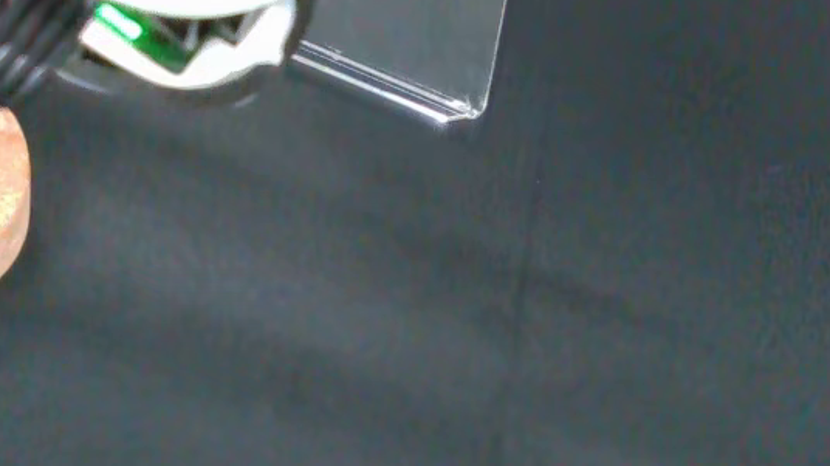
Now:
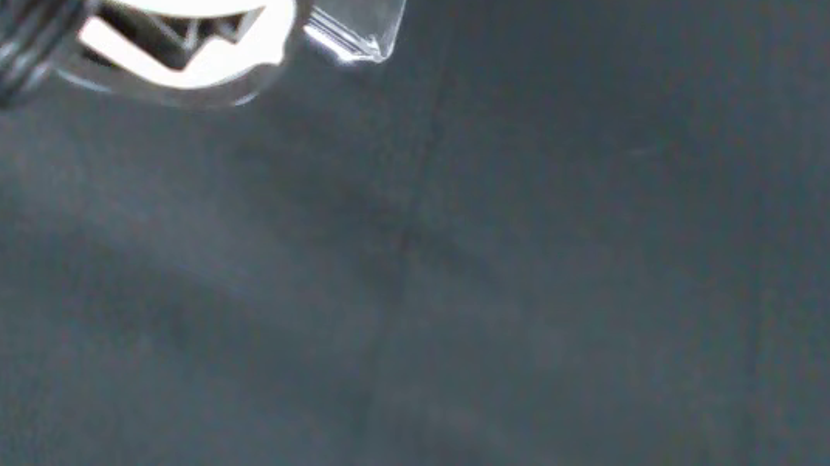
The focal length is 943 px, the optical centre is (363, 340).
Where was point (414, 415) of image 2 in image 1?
[552, 462]
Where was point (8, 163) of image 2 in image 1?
[126, 257]
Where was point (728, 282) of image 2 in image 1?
out of view
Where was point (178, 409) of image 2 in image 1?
out of view
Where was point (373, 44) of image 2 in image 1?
[467, 103]
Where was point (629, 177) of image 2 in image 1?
[762, 197]
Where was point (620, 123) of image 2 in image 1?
[742, 145]
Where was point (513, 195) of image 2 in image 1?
[632, 230]
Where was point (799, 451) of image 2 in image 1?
out of view
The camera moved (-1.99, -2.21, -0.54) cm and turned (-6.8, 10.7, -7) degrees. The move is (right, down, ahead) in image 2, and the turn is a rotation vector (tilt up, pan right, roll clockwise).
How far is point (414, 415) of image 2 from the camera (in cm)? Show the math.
Match in image 1: (552, 462)
Lens distortion: small
With the camera's turn undone = (552, 462) rotated by (6.8, -10.7, 7) degrees = (364, 359)
Shift in y = 359 - 415 = -56 px
Pixels from centre = 359 - 340 = 19 px
Depth = (focal length * move down - pixels from centre * move ahead) / shift = (943 * (-2.21) - 19 * (-0.54)) / (-56) = (-2084.03 - (-10.26)) / (-56) = -2073.77 / (-56) = 37.0 cm
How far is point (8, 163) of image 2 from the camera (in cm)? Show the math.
Match in image 1: (126, 257)
Lens distortion: small
With the camera's turn undone = (126, 257) rotated by (6.8, -10.7, 7) degrees = (-59, 90)
Shift in y = 90 - 163 = -73 px
Pixels from centre = 90 - 340 = -250 px
Depth = (focal length * move down - pixels from centre * move ahead) / shift = (943 * (-2.21) - (-250) * (-0.54)) / (-73) = (-2084.03 - 135) / (-73) = -2219.03 / (-73) = 30.4 cm
